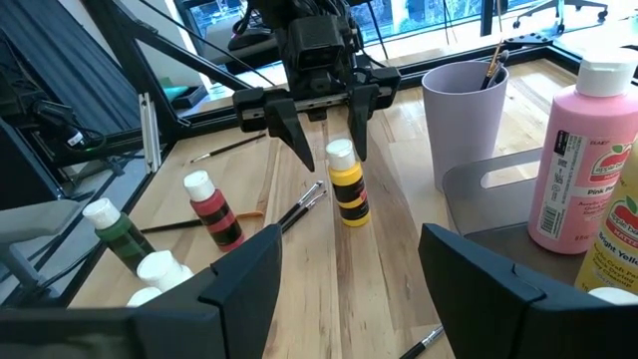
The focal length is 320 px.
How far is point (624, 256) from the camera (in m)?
0.185
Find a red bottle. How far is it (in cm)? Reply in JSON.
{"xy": [209, 203], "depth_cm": 33.4}
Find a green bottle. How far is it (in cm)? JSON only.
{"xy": [118, 232], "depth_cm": 33.7}
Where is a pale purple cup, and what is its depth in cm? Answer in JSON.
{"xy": [464, 109], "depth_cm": 28.3}
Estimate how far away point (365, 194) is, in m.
0.346
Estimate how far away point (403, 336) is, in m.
0.255
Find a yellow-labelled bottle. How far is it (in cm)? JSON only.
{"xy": [344, 166], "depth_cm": 31.5}
